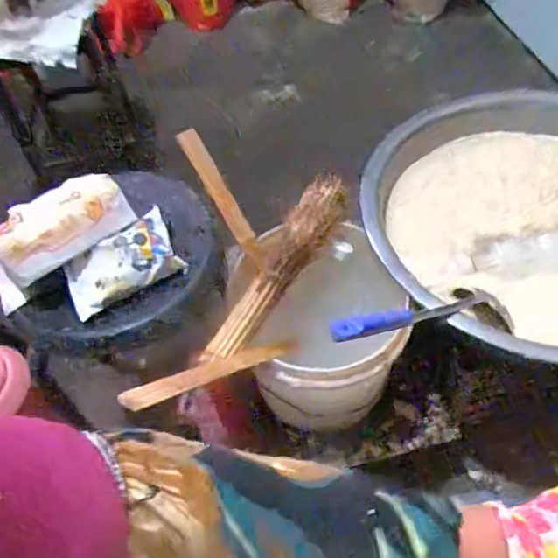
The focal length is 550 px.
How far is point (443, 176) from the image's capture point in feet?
3.086

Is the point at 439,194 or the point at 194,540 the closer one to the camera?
the point at 194,540

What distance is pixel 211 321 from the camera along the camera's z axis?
68.9 cm

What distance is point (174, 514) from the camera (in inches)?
10.94

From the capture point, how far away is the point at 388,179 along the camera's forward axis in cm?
90.9

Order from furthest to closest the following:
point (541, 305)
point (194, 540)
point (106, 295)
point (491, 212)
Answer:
1. point (491, 212)
2. point (541, 305)
3. point (106, 295)
4. point (194, 540)

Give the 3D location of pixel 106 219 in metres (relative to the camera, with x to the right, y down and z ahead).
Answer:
(-0.213, -0.073, 0.675)

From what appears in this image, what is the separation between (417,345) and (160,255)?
1.142 feet

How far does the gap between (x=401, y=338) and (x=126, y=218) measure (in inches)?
15.11

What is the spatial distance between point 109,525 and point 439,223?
2.423 ft

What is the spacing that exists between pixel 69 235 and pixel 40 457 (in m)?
0.449

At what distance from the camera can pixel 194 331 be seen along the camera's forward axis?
683mm

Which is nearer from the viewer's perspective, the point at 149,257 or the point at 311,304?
the point at 149,257

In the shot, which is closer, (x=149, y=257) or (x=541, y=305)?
(x=149, y=257)

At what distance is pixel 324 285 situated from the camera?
2.690 feet

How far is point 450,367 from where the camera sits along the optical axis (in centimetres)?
72.0

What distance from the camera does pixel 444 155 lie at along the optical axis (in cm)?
95.9

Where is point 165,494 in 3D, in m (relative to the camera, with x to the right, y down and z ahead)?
(-0.058, 0.110, 0.279)

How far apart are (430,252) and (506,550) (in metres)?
0.539

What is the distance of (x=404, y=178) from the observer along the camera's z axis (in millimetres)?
943

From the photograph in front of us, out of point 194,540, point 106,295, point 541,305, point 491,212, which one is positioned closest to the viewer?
point 194,540

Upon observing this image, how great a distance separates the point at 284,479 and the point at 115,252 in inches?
16.60

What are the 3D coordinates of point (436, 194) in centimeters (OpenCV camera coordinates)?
(26.6, -14.2, 92.1)
